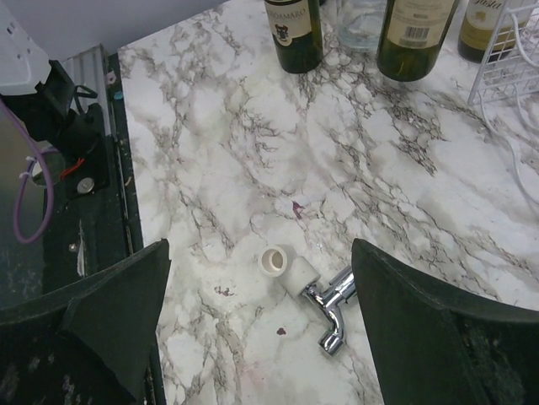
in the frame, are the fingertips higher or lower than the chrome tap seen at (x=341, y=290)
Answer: In the frame, the fingertips appear higher than the chrome tap seen at (x=341, y=290).
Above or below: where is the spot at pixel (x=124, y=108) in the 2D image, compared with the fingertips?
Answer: The spot at pixel (x=124, y=108) appears above the fingertips in the 2D image.
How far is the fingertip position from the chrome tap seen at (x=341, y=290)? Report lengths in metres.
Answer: My estimate: 0.210 metres.
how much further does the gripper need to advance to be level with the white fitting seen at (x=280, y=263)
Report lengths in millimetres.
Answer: 96 millimetres.
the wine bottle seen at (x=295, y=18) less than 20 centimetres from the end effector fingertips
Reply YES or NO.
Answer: NO
